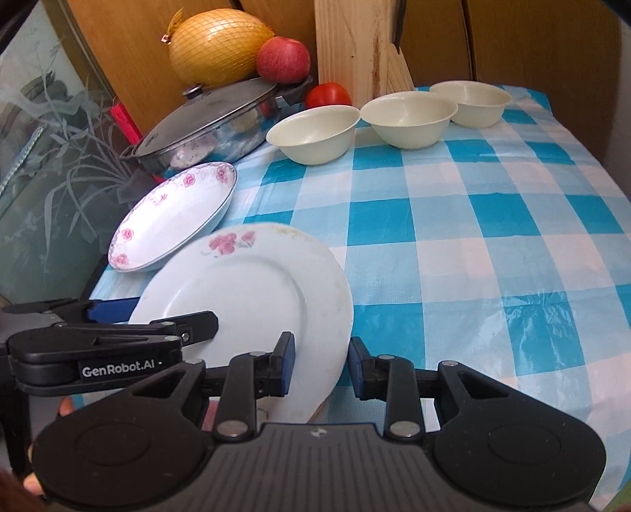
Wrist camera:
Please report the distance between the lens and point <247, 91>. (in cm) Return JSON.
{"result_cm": 35.3}
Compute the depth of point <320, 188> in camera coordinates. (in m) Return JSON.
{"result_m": 0.296}
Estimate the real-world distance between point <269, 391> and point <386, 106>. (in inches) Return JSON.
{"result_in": 14.1}
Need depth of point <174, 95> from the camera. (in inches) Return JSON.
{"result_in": 19.8}
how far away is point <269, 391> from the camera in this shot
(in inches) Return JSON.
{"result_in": 3.7}
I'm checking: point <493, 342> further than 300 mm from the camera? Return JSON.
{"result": false}
